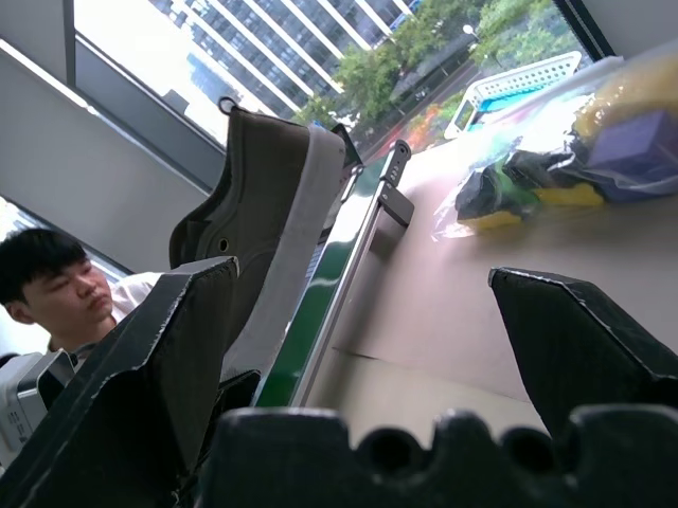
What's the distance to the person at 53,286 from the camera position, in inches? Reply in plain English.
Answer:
I'd say 34.3 in.
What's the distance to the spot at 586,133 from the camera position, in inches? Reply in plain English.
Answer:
I'd say 14.0 in.
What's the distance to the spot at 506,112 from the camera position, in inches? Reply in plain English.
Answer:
I'd say 19.7 in.
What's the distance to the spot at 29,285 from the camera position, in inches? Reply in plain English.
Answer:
I'd say 34.1 in.
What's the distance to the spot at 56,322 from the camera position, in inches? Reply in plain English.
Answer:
I'd say 34.7 in.
